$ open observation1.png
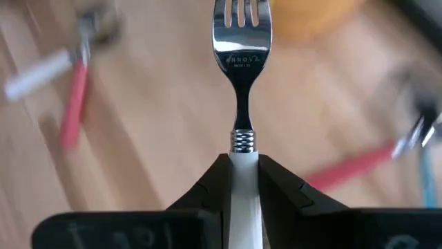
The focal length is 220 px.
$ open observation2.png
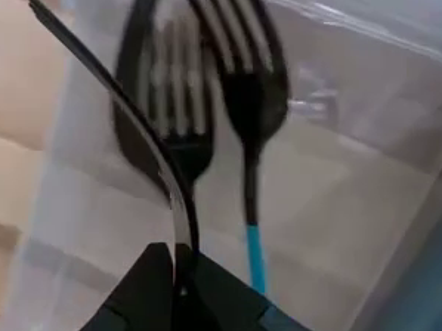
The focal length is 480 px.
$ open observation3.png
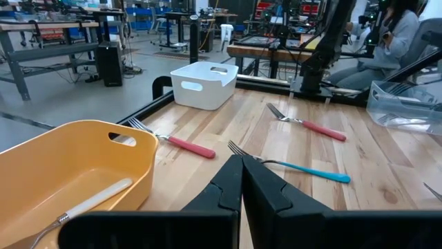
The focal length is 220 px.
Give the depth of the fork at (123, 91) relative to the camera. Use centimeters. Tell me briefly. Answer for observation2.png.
Looks like 16.9 centimeters.
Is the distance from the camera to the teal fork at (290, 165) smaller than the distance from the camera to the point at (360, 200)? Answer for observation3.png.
no
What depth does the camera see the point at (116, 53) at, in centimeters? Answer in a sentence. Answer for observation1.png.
It's roughly 27.1 centimeters from the lens.
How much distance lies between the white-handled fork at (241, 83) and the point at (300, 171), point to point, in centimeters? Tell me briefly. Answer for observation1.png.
Approximately 15.8 centimeters.
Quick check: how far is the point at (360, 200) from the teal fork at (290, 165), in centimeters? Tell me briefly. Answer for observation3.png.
About 10.8 centimeters.
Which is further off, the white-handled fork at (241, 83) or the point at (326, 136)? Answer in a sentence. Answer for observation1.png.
It's the point at (326, 136).
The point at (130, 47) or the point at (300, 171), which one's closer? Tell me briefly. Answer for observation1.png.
The point at (300, 171), I think.
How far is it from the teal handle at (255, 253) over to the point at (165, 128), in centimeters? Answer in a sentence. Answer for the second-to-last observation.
The distance is about 6.4 centimeters.
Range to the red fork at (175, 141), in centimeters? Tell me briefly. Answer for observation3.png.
41.3 centimeters or so.
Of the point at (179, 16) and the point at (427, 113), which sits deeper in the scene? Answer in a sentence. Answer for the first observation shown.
The point at (179, 16) is the more distant one.
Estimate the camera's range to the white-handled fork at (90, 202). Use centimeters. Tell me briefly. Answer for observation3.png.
Around 27.3 centimeters.
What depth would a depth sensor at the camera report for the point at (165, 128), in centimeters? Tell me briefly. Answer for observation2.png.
Estimated at 17.1 centimeters.
